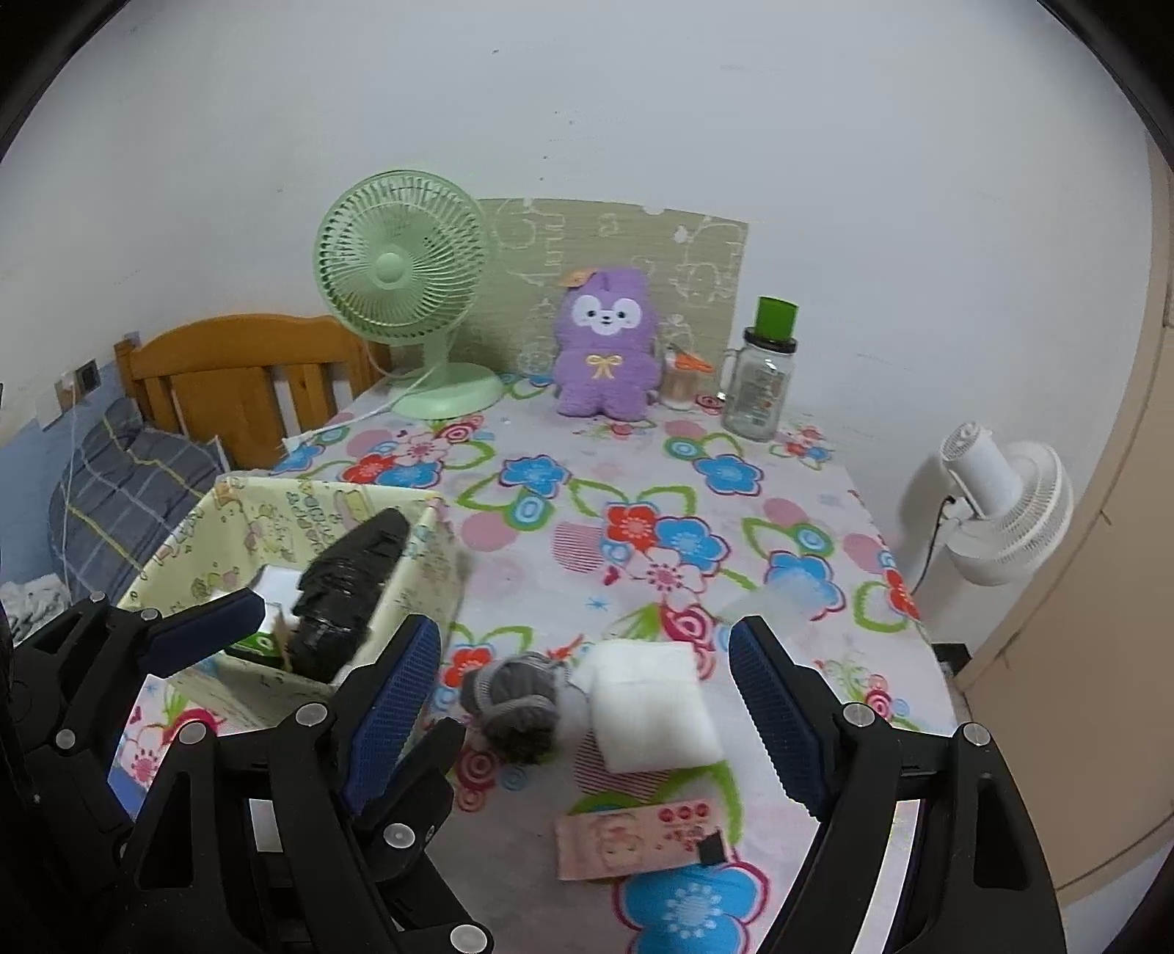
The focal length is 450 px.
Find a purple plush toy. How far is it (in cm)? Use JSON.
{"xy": [605, 326], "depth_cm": 55.3}
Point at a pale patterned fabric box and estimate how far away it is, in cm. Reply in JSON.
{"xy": [250, 521], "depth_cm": 29.3}
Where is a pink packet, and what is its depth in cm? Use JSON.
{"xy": [621, 842], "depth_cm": 18.8}
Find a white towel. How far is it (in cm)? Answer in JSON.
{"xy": [650, 717], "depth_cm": 23.9}
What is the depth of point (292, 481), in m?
0.276
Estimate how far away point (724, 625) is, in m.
0.324
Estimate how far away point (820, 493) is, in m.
0.482
